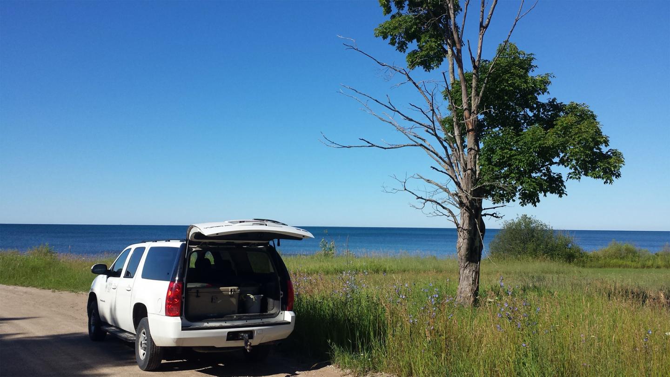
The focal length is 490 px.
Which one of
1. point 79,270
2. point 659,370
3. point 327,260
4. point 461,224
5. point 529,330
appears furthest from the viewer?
point 327,260

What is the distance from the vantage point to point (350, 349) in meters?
7.50

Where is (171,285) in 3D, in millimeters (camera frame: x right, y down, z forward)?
(-2144, 1272, 6457)

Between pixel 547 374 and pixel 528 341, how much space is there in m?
0.65

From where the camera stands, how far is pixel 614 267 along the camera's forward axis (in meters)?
29.9

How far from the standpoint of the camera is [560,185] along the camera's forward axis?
1119 centimetres

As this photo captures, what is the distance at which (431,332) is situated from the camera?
6754 millimetres

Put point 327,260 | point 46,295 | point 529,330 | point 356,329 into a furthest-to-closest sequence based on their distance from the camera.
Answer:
1. point 327,260
2. point 46,295
3. point 356,329
4. point 529,330

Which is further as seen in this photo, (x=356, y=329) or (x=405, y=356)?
(x=356, y=329)

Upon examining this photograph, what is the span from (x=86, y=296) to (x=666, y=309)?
48.3ft

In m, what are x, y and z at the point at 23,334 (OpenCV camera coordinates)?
(-5.73, 2.69, 9.04)

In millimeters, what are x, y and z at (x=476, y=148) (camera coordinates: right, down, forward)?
(3154, -899, 11000)

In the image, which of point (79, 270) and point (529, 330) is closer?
point (529, 330)

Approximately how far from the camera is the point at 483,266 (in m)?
26.4

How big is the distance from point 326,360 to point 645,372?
4.30 meters

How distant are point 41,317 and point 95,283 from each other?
2.80 meters

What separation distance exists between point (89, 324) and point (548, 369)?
7.83 m

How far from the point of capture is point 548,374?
539cm

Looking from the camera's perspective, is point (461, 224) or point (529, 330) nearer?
point (529, 330)

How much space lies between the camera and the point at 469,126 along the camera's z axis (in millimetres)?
10891

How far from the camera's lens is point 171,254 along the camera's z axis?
22.9ft

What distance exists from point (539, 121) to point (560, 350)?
7.51 metres

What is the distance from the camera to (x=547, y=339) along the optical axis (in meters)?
6.07
